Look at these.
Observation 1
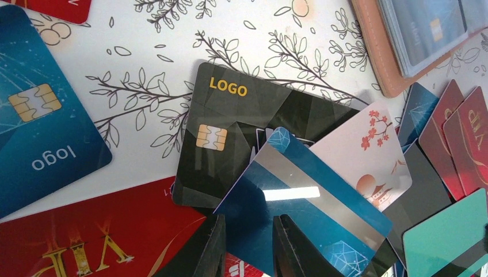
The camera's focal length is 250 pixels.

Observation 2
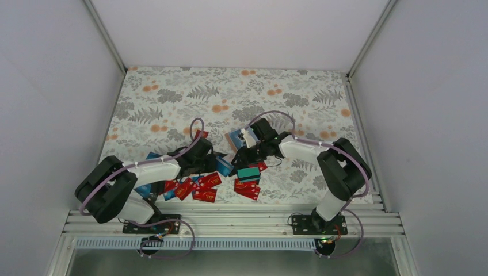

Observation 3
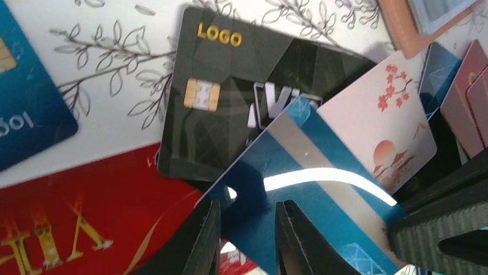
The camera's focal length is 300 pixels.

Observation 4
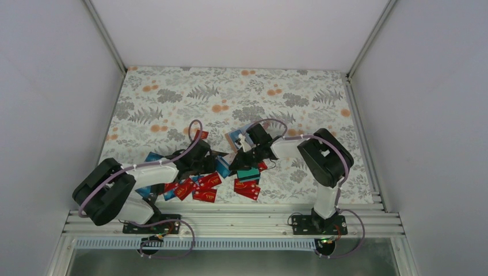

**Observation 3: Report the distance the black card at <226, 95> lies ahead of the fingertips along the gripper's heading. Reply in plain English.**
The black card at <226, 95> is 0.021 meters ahead.

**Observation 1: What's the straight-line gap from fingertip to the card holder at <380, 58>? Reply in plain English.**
About 0.105 meters from the card holder at <380, 58>.

